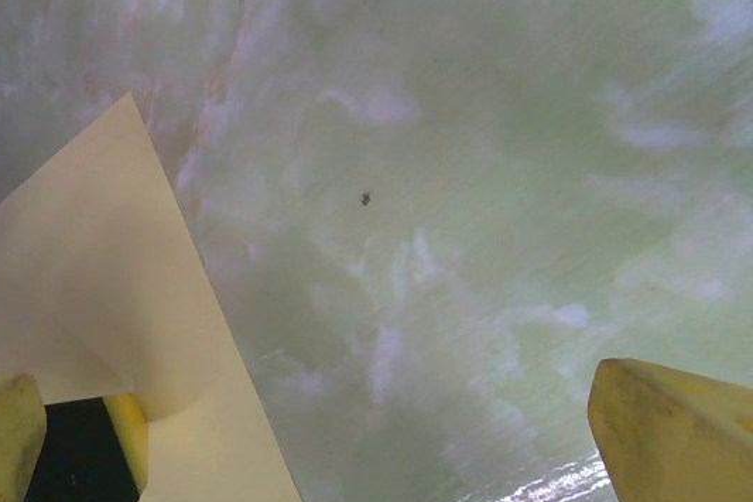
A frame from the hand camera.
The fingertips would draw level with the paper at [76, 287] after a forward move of 12.2cm.
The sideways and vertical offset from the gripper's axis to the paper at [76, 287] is 9.8cm to the left and 6.7cm down.
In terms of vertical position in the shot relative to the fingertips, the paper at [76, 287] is further up.
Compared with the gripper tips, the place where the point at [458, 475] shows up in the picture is lower.
